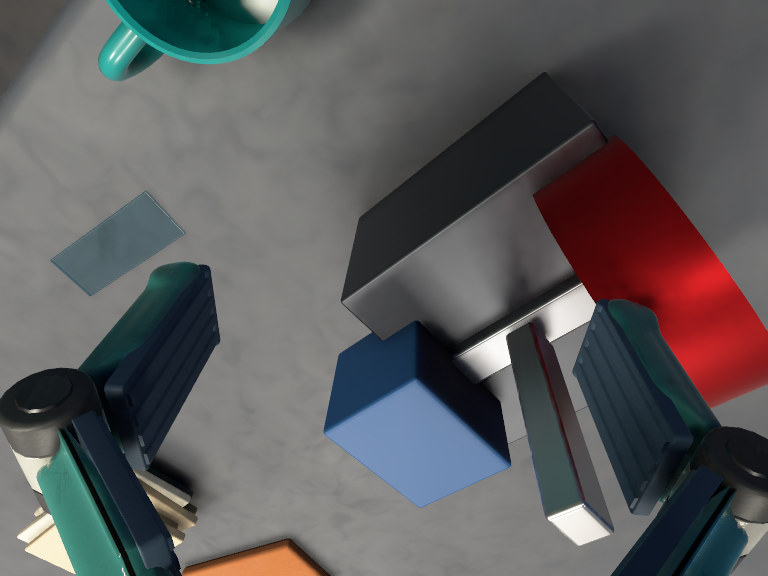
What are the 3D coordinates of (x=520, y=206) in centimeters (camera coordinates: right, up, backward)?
(5.5, 3.3, -20.8)

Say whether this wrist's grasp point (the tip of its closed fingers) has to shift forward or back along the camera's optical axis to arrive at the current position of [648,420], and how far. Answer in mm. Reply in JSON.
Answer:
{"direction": "back", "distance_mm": 36}

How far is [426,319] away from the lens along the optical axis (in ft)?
0.794

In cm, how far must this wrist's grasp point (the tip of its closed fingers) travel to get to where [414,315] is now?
10.6

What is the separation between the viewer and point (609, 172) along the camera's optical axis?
0.178 m

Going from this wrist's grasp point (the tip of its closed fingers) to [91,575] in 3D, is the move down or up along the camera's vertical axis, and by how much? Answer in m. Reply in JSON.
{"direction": "down", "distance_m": 0.033}

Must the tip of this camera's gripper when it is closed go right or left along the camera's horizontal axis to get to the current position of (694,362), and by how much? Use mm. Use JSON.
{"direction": "right", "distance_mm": 95}

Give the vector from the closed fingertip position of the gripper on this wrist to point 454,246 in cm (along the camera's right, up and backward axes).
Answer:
(2.6, 2.6, -8.4)

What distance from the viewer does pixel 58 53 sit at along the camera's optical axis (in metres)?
0.272

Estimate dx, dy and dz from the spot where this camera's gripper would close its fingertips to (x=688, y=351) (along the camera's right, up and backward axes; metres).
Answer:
(0.092, -0.012, -0.027)

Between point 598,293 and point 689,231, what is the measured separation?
0.104ft

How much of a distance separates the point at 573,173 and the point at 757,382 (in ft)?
0.310

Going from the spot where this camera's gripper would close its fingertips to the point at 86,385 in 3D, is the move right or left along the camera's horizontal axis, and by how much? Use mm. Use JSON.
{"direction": "left", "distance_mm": 57}

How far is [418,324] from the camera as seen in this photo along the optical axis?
0.240 metres

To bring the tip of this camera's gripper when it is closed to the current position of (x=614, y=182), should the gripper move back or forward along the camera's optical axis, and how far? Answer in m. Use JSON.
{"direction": "forward", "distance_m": 0.038}

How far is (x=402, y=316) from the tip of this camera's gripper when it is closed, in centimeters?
10.6

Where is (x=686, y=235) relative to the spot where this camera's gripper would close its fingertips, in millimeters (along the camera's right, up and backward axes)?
(88, 24, -20)

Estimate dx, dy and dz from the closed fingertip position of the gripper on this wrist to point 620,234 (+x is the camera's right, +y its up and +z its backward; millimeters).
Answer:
(72, 25, -31)

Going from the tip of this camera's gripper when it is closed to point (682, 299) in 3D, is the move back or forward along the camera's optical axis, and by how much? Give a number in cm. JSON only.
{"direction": "forward", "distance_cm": 2.2}
